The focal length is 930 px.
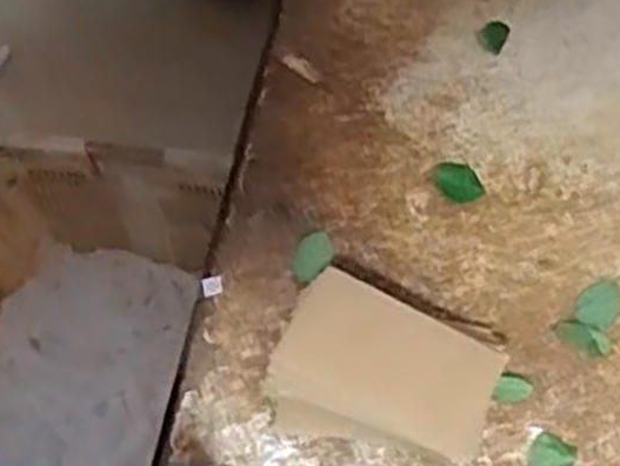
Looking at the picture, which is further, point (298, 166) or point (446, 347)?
point (298, 166)

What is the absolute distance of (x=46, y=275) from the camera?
1410mm

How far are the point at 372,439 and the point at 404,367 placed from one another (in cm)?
5.4

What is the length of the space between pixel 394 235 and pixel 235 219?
0.394 feet

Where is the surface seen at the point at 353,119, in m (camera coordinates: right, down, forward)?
(0.036, -0.092, 0.755)

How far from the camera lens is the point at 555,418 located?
25.25 inches

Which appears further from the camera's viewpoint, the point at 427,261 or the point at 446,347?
the point at 427,261

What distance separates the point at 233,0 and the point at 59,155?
0.60 metres

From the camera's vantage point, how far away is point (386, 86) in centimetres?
76.8

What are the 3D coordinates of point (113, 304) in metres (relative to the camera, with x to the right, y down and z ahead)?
(-0.287, 0.104, 1.375)

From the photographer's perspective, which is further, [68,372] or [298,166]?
[68,372]

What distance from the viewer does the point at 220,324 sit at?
668 millimetres

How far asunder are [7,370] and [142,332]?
0.19 meters

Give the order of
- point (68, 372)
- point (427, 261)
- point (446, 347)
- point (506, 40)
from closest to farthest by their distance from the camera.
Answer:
point (446, 347) < point (427, 261) < point (506, 40) < point (68, 372)

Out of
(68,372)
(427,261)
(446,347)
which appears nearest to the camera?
(446,347)

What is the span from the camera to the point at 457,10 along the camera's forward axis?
0.81 metres

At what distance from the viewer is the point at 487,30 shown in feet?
2.61

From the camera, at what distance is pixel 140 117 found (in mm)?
1669

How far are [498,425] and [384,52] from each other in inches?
12.72

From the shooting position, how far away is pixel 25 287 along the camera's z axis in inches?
55.13

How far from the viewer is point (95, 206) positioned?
4.420 feet

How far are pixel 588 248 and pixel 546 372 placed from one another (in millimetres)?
107

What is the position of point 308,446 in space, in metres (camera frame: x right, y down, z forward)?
(-0.001, 0.144, 0.631)
